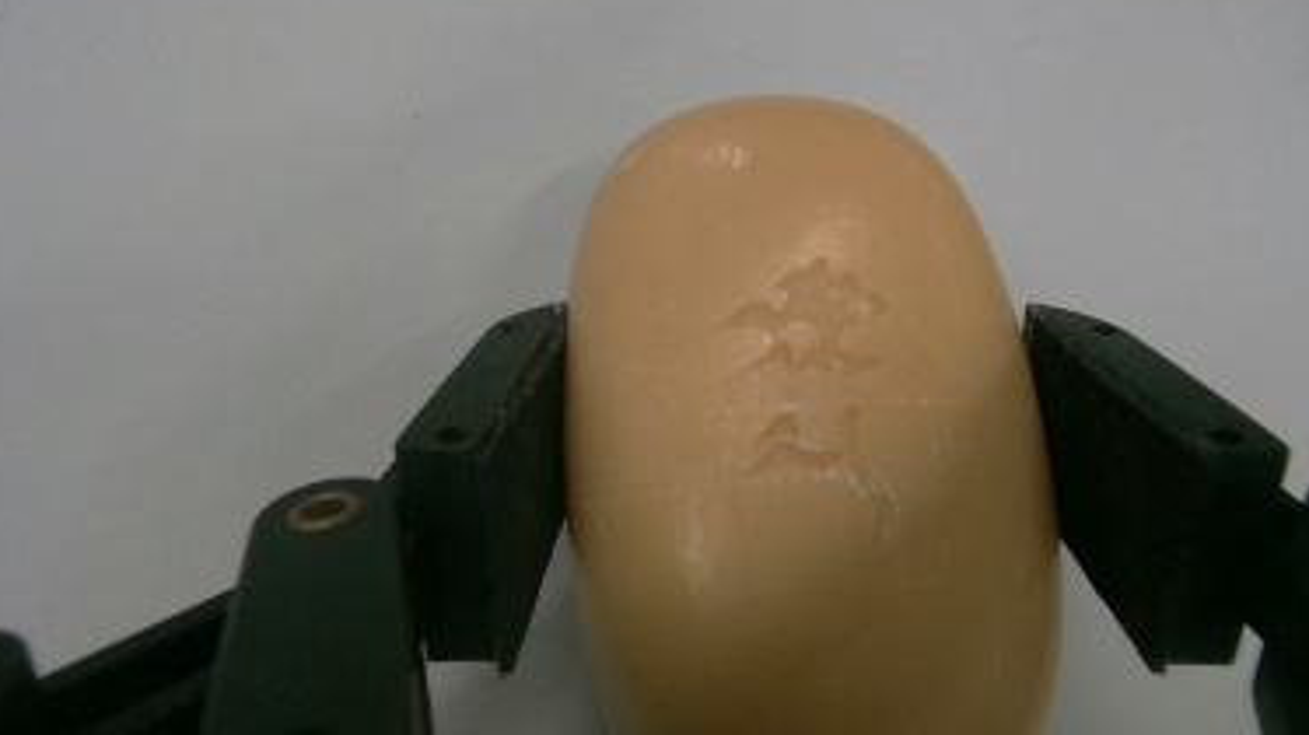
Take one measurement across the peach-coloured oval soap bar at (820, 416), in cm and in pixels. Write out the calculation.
True span ≈ 5.3 cm
Edges: (568, 416), (1037, 416)
Span in the image = 1037 - 568 = 469 px
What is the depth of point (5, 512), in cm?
10.6
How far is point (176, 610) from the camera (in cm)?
10.3
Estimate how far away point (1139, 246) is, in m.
0.13
